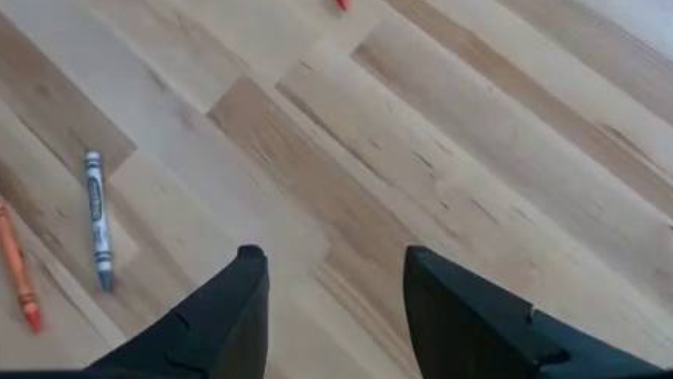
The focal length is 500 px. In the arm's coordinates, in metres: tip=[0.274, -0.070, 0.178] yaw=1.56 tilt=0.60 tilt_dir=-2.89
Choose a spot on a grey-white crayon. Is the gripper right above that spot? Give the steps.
Grey-white crayon: pixel (93, 159)
Going straight down, the gripper lands at: (370, 283)
Error right in the picture ~ -0.175 m
Error up in the picture ~ 0.078 m
Picture right, in the arm's axes = (cos(yaw), sin(yaw)) = (cos(1.56), sin(1.56)) = (0.011, 1.000)
Picture up, in the arm's axes = (-sin(yaw), cos(yaw)) = (-1.000, 0.011)
Move = error right * picture right + error up * picture up = -0.175 * (0.011, 1.000) + 0.078 * (-1.000, 0.011) = (-0.080, -0.174) m
New position = tip + move = (0.274, -0.070) + (-0.080, -0.174) = (0.194, -0.244) m
Distance to move = sqrt((-0.080)**2 + (-0.174)**2) = 0.192 m
Lined up (within 0.02 m)? 0.192 >= 0.02, so no
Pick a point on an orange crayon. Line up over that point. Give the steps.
Orange crayon: pixel (0, 218)
Going straight down, the gripper lands at: (370, 283)
Error right in the picture ~ -0.240 m
Error up in the picture ~ 0.041 m
Picture right, in the arm's axes = (cos(yaw), sin(yaw)) = (cos(1.56), sin(1.56)) = (0.011, 1.000)
Picture up, in the arm's axes = (-sin(yaw), cos(yaw)) = (-1.000, 0.011)
Move = error right * picture right + error up * picture up = -0.240 * (0.011, 1.000) + 0.041 * (-1.000, 0.011) = (-0.044, -0.240) m
New position = tip + move = (0.274, -0.070) + (-0.044, -0.240) = (0.230, -0.310) m
Distance to move = sqrt((-0.044)**2 + (-0.240)**2) = 0.244 m
Lined up before moving (within 0.02 m)? 0.244 >= 0.02, so no
